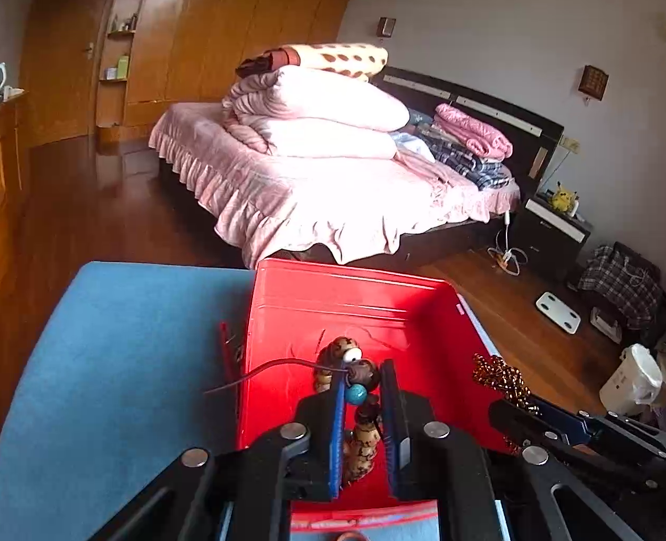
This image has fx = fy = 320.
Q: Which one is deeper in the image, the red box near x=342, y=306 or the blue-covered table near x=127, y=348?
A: the red box
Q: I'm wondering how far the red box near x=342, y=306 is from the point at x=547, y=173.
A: approx. 2.31 m
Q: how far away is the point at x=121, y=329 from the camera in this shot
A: approx. 0.29 m
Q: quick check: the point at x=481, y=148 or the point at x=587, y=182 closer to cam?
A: the point at x=481, y=148
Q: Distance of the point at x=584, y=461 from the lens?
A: approx. 0.09 m
